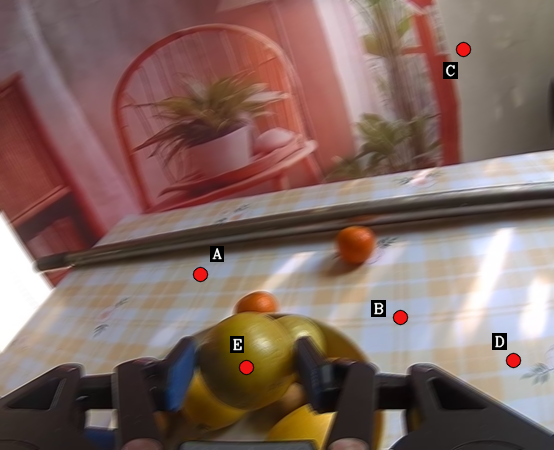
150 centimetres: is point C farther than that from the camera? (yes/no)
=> no
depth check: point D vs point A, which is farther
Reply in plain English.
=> Farther: point A
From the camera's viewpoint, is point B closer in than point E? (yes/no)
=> no
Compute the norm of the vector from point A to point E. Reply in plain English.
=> Best guess: 30.4 centimetres.
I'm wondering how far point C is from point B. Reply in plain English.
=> My estimate is 126.5 centimetres.
